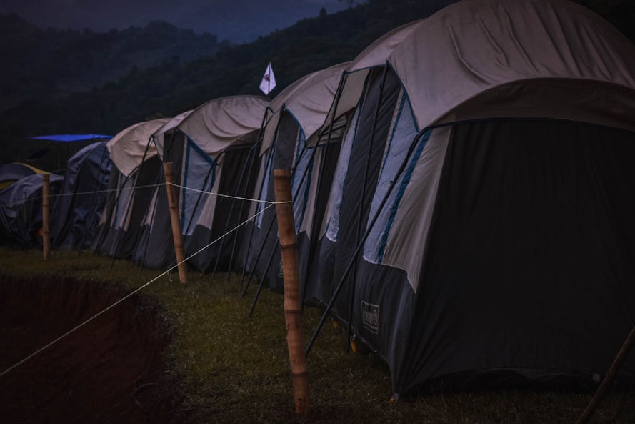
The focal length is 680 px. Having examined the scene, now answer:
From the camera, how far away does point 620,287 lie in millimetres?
4338

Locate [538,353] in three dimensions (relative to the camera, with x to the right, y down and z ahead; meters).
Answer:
(1.38, 0.89, 4.22)

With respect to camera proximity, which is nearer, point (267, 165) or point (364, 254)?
point (364, 254)

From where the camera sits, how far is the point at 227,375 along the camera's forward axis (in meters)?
5.11

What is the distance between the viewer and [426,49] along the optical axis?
17.1 ft

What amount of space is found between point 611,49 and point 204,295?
18.1 feet

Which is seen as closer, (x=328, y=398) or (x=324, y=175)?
(x=328, y=398)

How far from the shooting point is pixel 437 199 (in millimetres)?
4511

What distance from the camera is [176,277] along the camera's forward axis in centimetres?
1022

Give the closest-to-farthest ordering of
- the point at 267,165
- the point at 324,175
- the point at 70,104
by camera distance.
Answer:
the point at 324,175, the point at 267,165, the point at 70,104

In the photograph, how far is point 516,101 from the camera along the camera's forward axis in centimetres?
457

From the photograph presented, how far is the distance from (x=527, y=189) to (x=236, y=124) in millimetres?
7721

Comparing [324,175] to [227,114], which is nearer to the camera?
[324,175]

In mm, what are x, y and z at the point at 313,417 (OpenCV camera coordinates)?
(-21, 1231, 4057)

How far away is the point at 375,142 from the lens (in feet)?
18.9

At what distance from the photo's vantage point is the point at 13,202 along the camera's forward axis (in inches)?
670

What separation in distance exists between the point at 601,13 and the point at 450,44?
410 cm

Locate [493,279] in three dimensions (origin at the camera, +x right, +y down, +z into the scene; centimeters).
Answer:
(115, 44, 441)

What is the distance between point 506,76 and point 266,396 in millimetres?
2694

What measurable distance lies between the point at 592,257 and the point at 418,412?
1.55m

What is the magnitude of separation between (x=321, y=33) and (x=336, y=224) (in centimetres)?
5092

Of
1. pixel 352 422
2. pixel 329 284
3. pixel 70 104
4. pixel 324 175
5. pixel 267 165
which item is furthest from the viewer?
pixel 70 104

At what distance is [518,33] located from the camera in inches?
196
